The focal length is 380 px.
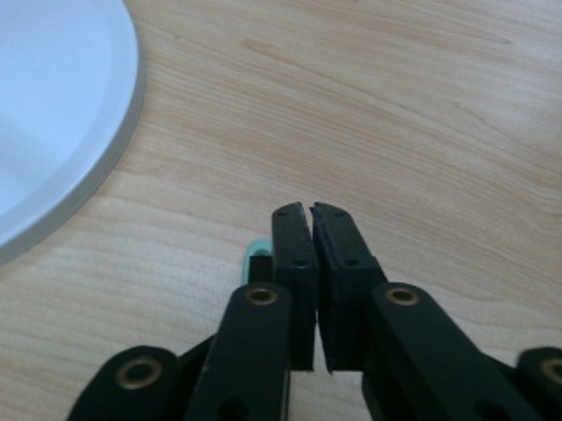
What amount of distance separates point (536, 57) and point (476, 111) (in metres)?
0.059

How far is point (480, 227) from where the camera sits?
17.1cm

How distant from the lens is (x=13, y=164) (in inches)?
6.22

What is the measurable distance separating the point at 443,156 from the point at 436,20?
0.094 metres

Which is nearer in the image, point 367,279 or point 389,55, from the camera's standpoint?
point 367,279

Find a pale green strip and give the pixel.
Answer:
(257, 253)

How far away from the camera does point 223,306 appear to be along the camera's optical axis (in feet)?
0.490

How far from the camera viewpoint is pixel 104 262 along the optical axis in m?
0.153

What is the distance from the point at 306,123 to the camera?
18.7cm

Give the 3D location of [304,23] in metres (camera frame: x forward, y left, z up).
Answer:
(0.214, -0.013, 0.105)

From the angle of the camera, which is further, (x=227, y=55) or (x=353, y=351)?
(x=227, y=55)

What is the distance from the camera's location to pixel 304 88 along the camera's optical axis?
196 millimetres

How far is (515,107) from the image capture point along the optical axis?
20.0cm

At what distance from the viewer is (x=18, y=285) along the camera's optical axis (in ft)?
0.484

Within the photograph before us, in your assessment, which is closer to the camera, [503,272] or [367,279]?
[367,279]

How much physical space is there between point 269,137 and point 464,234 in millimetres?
98

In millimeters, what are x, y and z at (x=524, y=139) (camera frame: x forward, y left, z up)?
(192, -122, 36)

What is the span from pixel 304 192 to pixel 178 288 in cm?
6.8
